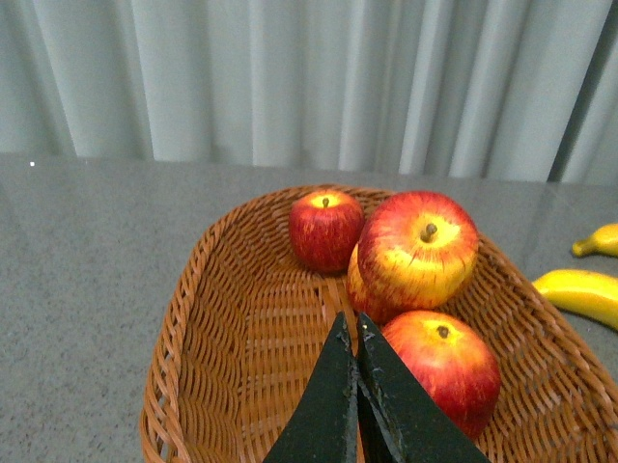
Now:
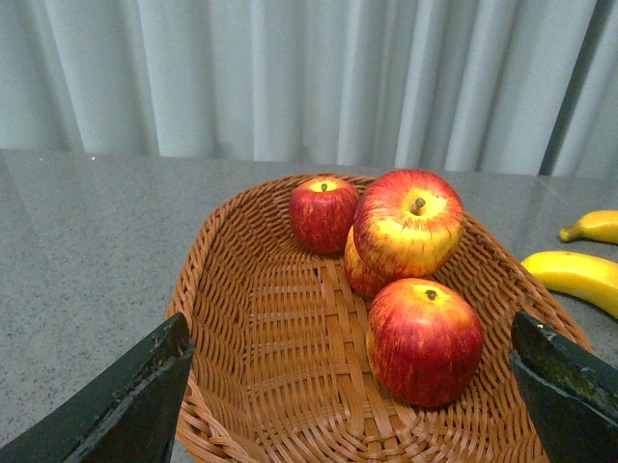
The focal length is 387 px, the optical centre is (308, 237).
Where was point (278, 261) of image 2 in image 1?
[277, 280]
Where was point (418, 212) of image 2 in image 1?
[429, 239]
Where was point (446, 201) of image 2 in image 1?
[460, 227]
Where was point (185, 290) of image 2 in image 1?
[175, 323]
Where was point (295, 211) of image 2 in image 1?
[295, 229]
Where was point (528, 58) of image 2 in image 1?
[539, 61]
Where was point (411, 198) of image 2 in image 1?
[422, 223]
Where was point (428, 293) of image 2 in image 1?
[439, 330]
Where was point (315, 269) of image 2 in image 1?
[316, 289]
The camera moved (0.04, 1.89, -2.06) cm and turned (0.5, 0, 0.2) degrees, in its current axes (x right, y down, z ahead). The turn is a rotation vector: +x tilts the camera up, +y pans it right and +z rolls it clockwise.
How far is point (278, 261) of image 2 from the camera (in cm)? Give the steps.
Match in image 1: (277, 280)
Lens distortion: small
Without the rotation = (277, 280) rotated by (-0.5, 0, -0.2) degrees = (277, 284)
Shift in y = 284 − 261 = 23 px
Pixels from centre = 284 − 237 = 47 px
Depth = (focal length × move down − pixels from centre × move ahead) / shift = (387 × 1.89 − 47 × (-2.06)) / 23 = (731.43 − (-96.82)) / 23 = 828.25 / 23 = 36.0 cm
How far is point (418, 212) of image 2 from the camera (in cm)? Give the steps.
Match in image 1: (429, 239)
Lens distortion: small
Without the rotation = (429, 239) rotated by (-0.5, 0, -0.2) degrees = (429, 242)
Shift in y = 242 − 212 = 30 px
Pixels from centre = 242 − 237 = 5 px
Depth = (focal length × move down − pixels from centre × move ahead) / shift = (387 × 1.89 − 5 × (-2.06)) / 30 = (731.43 − (-10.3)) / 30 = 741.73 / 30 = 24.7 cm
